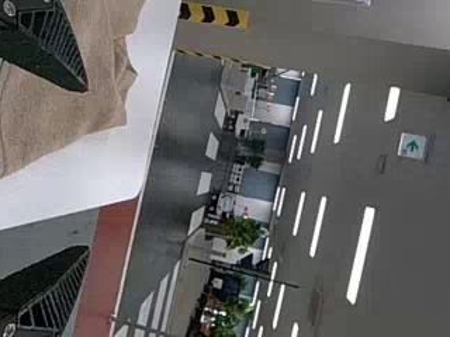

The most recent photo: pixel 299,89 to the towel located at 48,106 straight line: 11.9 metres
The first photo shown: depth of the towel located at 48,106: 0.3 metres
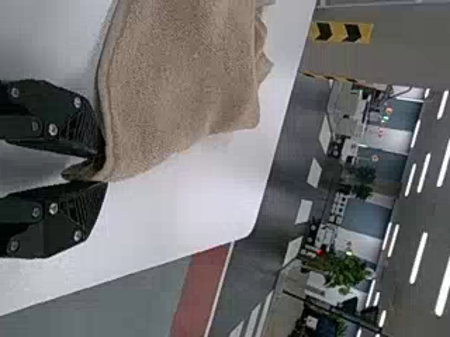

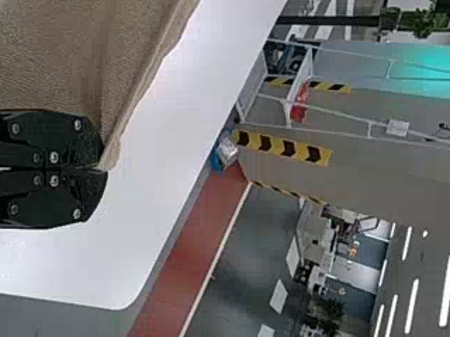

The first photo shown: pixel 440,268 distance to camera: 2.5 metres
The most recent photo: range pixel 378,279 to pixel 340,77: 12.3 metres
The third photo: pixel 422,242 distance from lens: 8.2 metres
